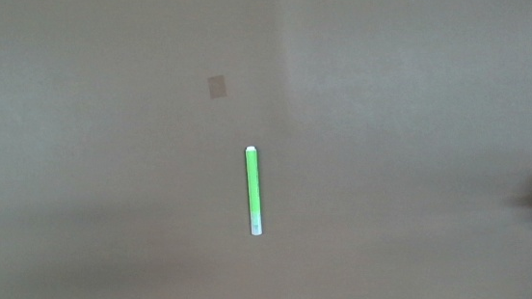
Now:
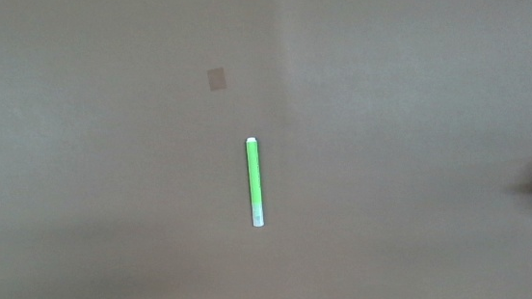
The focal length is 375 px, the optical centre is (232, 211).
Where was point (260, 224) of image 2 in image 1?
[258, 232]
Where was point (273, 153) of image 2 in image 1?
[272, 162]
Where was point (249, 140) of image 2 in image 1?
[248, 149]
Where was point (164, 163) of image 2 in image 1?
[163, 170]
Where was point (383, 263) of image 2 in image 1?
[380, 273]
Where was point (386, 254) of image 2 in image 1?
[384, 264]
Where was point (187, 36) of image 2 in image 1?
[188, 43]
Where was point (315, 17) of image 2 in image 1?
[317, 26]
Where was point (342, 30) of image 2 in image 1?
[344, 39]
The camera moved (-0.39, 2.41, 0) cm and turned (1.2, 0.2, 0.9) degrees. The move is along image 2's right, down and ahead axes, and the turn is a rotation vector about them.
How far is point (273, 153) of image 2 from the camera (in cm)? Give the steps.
In image 1: (272, 162)
Lens distortion: small
Without the rotation = (272, 162) rotated by (-1.2, -0.2, -0.9) degrees = (270, 169)
Shift in y = 169 − 153 = 16 px
Pixels from centre = 169 − 211 = -42 px
Depth = (focal length × move down − pixels from centre × move ahead) ÷ shift = (375 × 2.41 − (-42) × 0) ÷ 16 = (903.75 − 0) ÷ 16 = 903.75 ÷ 16 = 56.5 cm
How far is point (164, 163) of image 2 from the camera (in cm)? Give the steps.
In image 1: (163, 170)
Lens distortion: small
Without the rotation = (163, 170) rotated by (-1.2, -0.2, -0.9) degrees = (161, 179)
Shift in y = 179 − 163 = 16 px
Pixels from centre = 179 − 211 = -32 px
Depth = (focal length × move down − pixels from centre × move ahead) ÷ shift = (375 × 2.41 − (-32) × 0) ÷ 16 = (903.75 − 0) ÷ 16 = 903.75 ÷ 16 = 56.5 cm
